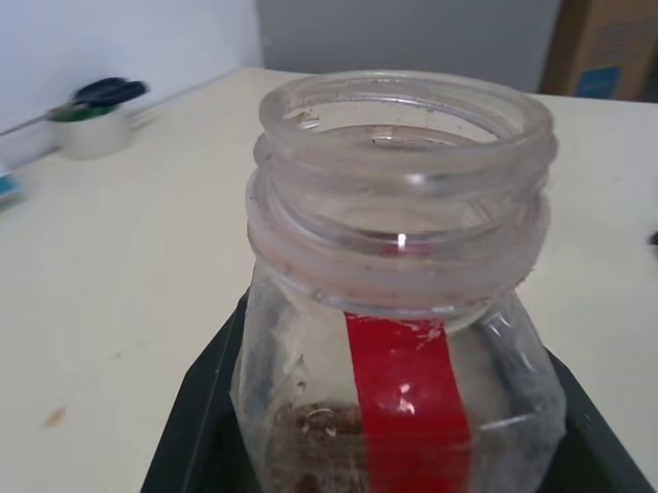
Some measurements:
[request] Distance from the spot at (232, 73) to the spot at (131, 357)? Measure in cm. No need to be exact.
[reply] 70
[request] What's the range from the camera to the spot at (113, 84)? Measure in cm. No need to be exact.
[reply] 51
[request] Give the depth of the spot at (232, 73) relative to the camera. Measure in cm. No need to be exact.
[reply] 81
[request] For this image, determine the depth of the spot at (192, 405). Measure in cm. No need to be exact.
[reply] 6
